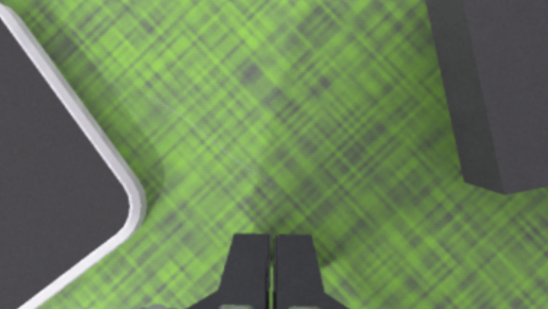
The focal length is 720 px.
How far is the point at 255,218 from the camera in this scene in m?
0.170

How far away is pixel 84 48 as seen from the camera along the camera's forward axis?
17.4 cm

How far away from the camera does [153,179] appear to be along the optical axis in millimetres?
172

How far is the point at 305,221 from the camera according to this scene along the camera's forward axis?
169 millimetres

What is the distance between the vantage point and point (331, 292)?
0.168 meters

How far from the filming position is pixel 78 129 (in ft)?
0.543

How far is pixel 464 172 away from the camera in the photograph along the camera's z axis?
0.525 ft

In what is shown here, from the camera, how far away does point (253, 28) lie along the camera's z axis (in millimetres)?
169
